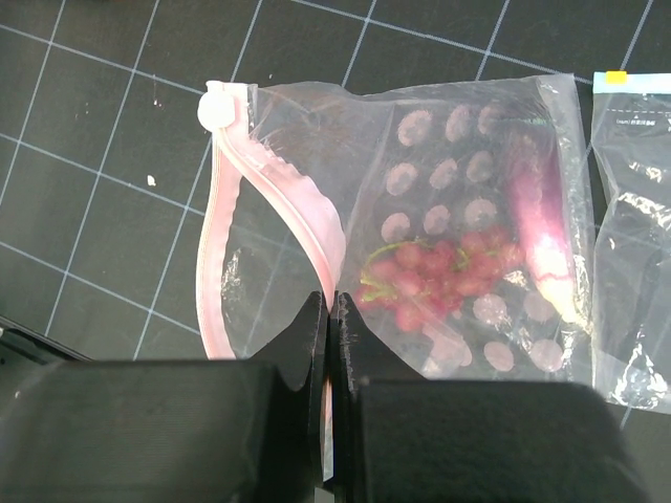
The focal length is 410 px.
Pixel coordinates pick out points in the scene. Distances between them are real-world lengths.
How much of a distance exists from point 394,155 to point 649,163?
200 mm

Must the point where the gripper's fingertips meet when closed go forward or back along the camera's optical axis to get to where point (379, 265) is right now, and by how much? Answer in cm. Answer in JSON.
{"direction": "forward", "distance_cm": 20.5}

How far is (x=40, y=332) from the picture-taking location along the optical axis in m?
0.42

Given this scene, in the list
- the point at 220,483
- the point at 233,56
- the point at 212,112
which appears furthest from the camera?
the point at 233,56

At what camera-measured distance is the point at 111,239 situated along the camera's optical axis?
40.9 cm

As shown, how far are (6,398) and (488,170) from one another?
0.52 meters

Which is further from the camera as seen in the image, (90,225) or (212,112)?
(90,225)

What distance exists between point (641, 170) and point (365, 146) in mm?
222

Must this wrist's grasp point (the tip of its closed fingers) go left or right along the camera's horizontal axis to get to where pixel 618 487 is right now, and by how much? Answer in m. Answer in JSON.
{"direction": "right", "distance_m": 0.023}

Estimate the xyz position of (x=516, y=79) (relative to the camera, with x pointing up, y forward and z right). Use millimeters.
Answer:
(144, 341, 150)

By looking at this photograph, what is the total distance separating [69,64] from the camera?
417 millimetres

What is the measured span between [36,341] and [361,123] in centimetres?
39.7

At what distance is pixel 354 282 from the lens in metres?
0.35

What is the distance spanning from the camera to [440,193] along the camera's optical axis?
352 mm

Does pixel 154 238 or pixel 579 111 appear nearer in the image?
pixel 579 111

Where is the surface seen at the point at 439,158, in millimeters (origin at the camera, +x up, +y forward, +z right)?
(79, 352, 88)

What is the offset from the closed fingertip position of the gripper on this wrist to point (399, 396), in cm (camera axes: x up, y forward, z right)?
(0.6, -11.7, 0.8)

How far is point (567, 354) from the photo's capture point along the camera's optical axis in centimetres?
33.2

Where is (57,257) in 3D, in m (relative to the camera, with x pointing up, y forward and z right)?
(-0.006, 0.421, -0.290)

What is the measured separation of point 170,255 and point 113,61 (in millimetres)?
205

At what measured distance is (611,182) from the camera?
32.6cm

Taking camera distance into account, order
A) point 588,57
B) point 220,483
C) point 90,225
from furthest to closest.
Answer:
point 90,225 → point 588,57 → point 220,483

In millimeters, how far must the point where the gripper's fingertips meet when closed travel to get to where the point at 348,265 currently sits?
208

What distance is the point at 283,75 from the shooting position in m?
0.38

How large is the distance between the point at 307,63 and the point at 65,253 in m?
0.31

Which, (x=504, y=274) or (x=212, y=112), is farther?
(x=504, y=274)

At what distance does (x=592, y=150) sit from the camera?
329 mm
